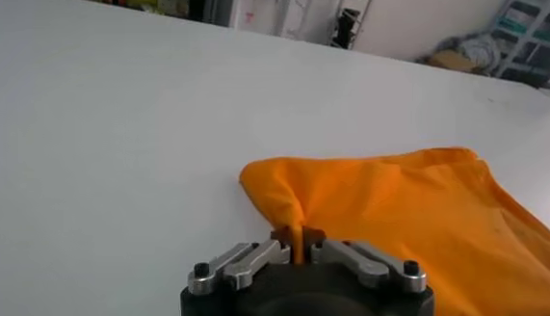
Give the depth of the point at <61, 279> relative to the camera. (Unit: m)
0.169 m.
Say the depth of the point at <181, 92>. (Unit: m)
0.349 m.
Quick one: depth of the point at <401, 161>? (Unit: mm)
335 mm.
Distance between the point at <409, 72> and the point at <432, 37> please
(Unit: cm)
201.5 cm.
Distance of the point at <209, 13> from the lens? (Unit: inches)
64.1 in.
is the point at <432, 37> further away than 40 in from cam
Yes.
